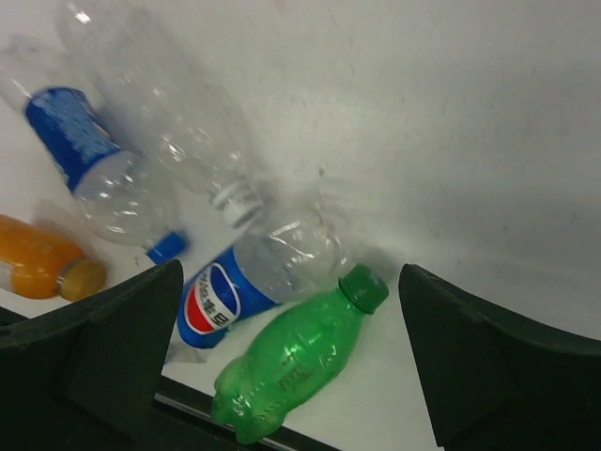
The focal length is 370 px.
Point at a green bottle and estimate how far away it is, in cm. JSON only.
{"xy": [300, 362], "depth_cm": 24.2}
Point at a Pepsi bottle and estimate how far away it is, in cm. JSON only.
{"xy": [235, 291], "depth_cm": 25.2}
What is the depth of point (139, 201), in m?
0.324
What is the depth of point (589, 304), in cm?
23.0
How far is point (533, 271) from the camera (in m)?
0.239
